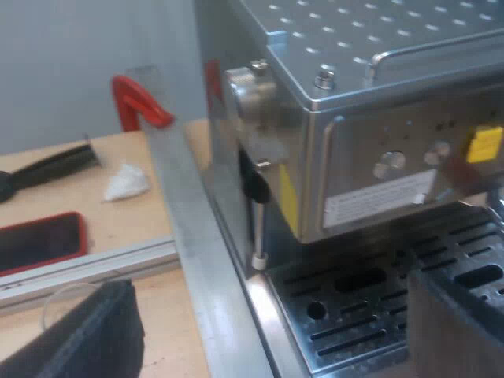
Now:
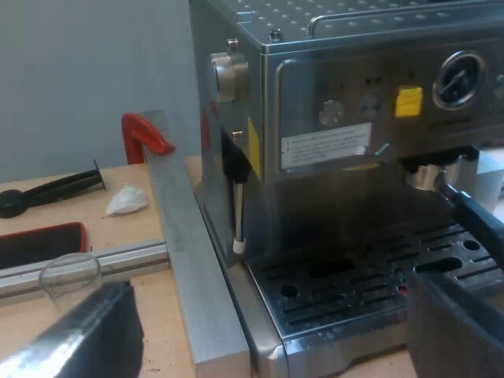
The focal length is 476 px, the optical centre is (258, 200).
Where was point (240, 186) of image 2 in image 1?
[261, 206]
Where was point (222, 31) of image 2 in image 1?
[243, 41]
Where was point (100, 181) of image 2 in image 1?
[93, 157]
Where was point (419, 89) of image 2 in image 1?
[500, 129]
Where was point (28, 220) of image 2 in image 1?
[19, 209]
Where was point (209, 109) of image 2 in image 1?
[221, 106]
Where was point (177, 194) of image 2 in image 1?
[183, 180]
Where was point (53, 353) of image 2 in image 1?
on the gripper
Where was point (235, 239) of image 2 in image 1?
[255, 255]
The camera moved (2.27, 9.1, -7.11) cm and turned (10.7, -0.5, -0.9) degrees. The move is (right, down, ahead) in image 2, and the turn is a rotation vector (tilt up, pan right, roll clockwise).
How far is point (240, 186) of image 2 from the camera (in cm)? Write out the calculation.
Same point in image 1: (261, 206)
Lens distortion: small
Without the rotation = (261, 206) rotated by (-10.7, 0.5, 0.9) degrees = (264, 296)
Disparity in y = 296 - 186 = 110 px
Pixels from centre = 296 - 200 = 96 px
Depth = (focal length * move down - pixels from centre * move ahead) / disparity = (476 * 9.1 - 96 * (-7.11)) / 110 = (4331.6 - (-682.56)) / 110 = 5014.16 / 110 = 45.6 cm
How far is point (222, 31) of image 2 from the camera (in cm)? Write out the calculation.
Same point in image 1: (243, 41)
Lens distortion: small
Without the rotation = (243, 41) rotated by (-10.7, 0.5, 0.9) degrees = (249, 135)
Disparity in y = 135 - 31 = 104 px
Pixels from centre = 135 - 200 = -65 px
Depth = (focal length * move down - pixels from centre * move ahead) / disparity = (476 * 9.1 - (-65) * (-7.11)) / 104 = (4331.6 - 462.15) / 104 = 3869.45 / 104 = 37.2 cm
